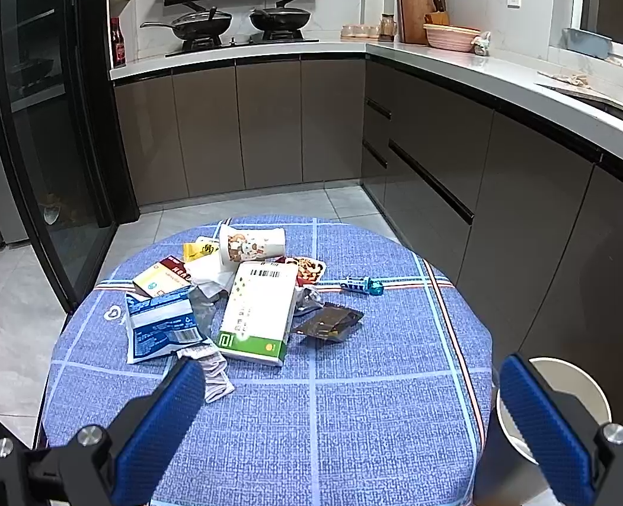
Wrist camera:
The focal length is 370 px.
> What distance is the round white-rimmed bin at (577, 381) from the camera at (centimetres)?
~41 centimetres
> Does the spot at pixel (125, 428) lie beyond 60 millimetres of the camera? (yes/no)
yes
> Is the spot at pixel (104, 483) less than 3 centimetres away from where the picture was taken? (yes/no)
no
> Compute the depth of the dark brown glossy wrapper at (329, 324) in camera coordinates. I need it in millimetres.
~404 millimetres
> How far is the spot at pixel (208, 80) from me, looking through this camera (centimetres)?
~151 centimetres
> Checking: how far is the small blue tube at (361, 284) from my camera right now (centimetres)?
~47 centimetres
